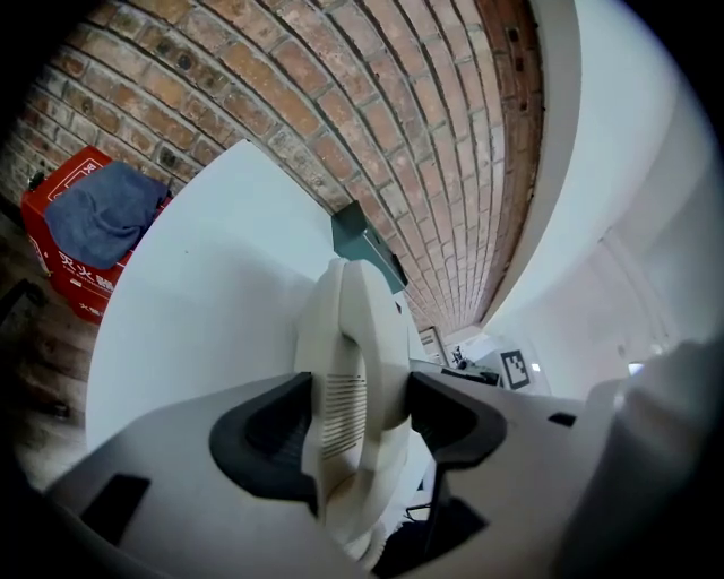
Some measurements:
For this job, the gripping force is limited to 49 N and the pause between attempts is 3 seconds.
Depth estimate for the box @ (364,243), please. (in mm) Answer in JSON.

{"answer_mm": 331}

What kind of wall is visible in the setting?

An exposed brick wall

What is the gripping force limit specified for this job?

The gripping force is limited to 49 N.

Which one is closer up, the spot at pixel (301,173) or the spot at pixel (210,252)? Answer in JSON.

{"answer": "spot at pixel (210,252)"}

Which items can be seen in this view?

A white telephone handset, a red container, a blue-grey cloth and a dark greenish box are in view.

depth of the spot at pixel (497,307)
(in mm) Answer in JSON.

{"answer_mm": 1472}

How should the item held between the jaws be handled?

Grip it firmly but gently, without straining its cord.

